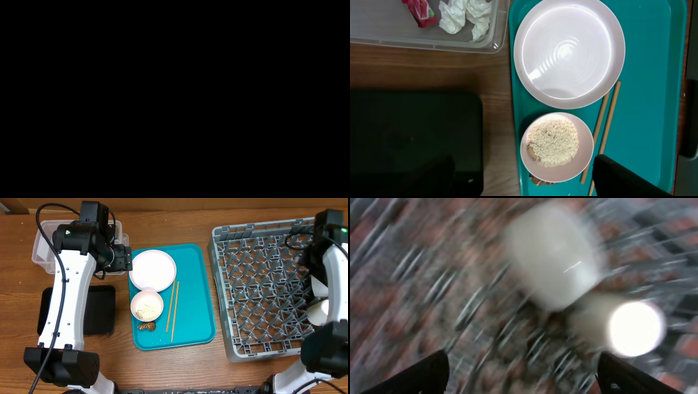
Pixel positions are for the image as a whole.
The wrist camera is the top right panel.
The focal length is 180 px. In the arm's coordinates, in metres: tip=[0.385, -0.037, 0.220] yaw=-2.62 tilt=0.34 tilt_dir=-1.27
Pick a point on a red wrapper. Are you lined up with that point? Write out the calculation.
Red wrapper: at (418, 11)
Spot straight below the gripper: (514, 102)
Error right in the picture: about -0.139 m
Error up in the picture: about 0.135 m
Picture right, in the arm's axes = (cos(yaw), sin(yaw)) = (cos(-2.62), sin(-2.62)) = (-0.867, -0.498)
Picture up, in the arm's axes = (-sin(yaw), cos(yaw)) = (0.498, -0.867)
Move = error right * picture right + error up * picture up = -0.139 * (-0.867, -0.498) + 0.135 * (0.498, -0.867) = (0.188, -0.048) m
Target = tip + move = (0.385, -0.037) + (0.188, -0.048) = (0.573, -0.085) m
Distance to move = sqrt(0.188^2 + (-0.048)^2) = 0.194 m
Lined up (within 0.02 m)? 0.194 >= 0.02, so no
